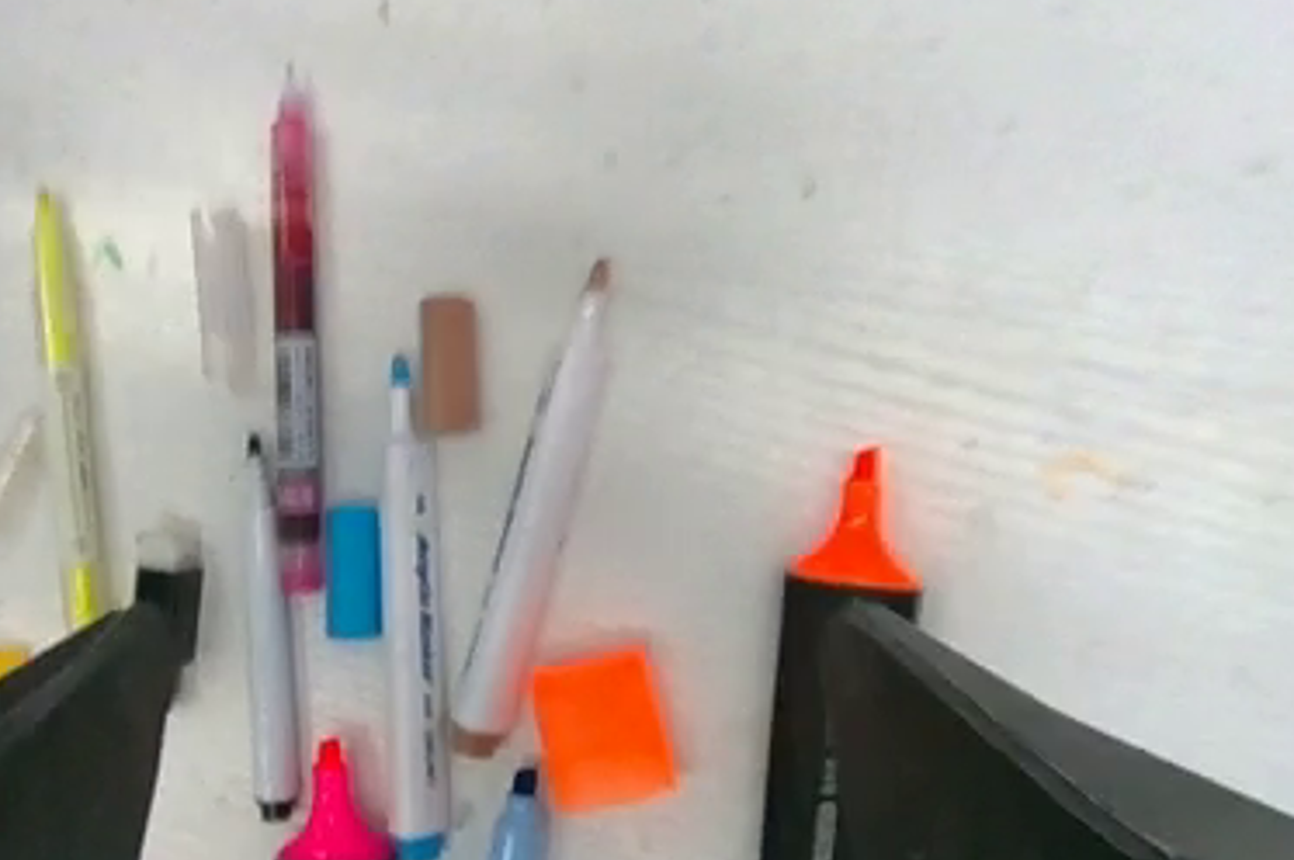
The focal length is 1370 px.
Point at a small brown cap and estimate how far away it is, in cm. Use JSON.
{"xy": [445, 317], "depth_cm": 31.0}
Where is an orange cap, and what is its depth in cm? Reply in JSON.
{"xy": [605, 743], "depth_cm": 29.1}
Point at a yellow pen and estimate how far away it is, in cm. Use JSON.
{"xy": [50, 247], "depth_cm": 33.1}
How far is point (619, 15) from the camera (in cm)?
30.7
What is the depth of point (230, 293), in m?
0.323
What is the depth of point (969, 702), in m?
0.110
